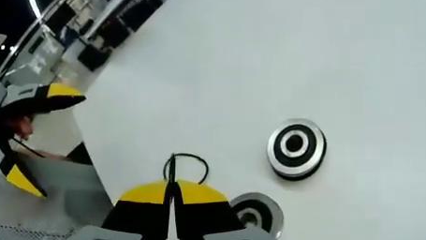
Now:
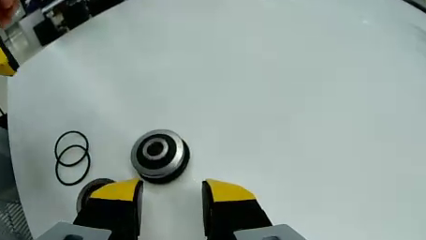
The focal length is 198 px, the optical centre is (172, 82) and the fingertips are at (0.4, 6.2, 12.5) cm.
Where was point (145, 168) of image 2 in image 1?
[291, 167]
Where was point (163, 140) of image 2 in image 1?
[300, 131]
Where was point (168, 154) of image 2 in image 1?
[310, 144]
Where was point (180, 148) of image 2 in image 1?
[319, 134]
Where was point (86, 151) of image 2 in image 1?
[207, 170]
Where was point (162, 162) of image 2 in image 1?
[307, 155]
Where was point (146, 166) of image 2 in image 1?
[291, 165]
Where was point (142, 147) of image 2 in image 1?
[279, 144]
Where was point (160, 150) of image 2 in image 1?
[300, 144]
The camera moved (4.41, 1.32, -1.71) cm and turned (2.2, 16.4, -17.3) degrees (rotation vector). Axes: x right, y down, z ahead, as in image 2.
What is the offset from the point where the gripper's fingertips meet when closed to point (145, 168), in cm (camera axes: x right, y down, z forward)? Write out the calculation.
In image 1: (291, 167)
Lens distortion: too large to triangulate
Estimated depth ≈ 13.2 cm
Right of the camera ≈ -2.0 cm
Down from the camera ≈ 6.1 cm
From the fingertips = (right, down, depth) - fingertips = (-2.0, 6.1, 13.2) - (0.4, 6.2, 12.5) = (-2.4, -0.1, 0.7) cm
Between the fingers? maybe
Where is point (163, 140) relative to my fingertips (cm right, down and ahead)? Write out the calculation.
In image 1: (300, 131)
Lens distortion: too large to triangulate
Estimated depth ≈ 14.5 cm
Right of the camera = (x - centre x) · depth / focal length = (163 - 172) · 14.5 / 198 = -0.7 cm
Down from the camera = (y - centre y) · depth / focal length = (140 - 82) · 14.5 / 198 = 4.2 cm
From the fingertips = (right, down, depth) - fingertips = (-0.7, 4.2, 14.5) - (0.4, 6.2, 12.5) = (-1.1, -2.0, 2.0) cm
Between the fingers? no
